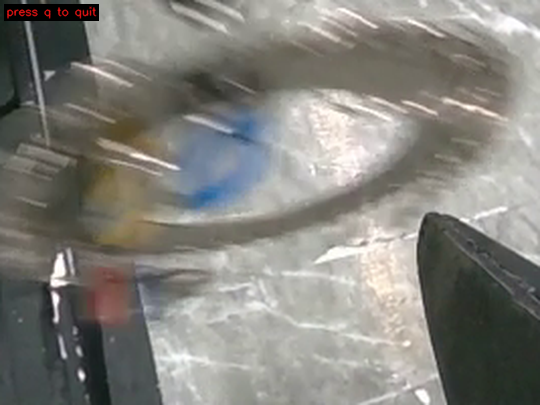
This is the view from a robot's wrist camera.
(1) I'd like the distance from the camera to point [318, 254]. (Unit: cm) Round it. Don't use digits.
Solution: Forty-six centimetres
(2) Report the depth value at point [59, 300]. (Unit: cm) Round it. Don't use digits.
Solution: Forty-five centimetres
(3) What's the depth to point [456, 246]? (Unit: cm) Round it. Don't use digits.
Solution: Thirteen centimetres
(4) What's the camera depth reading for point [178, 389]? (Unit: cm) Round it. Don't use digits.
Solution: Forty-four centimetres
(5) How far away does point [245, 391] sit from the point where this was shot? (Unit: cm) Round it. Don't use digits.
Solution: Forty-three centimetres
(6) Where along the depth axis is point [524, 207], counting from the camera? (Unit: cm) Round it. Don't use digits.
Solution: Forty-six centimetres
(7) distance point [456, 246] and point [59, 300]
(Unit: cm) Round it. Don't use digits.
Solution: Thirty-six centimetres
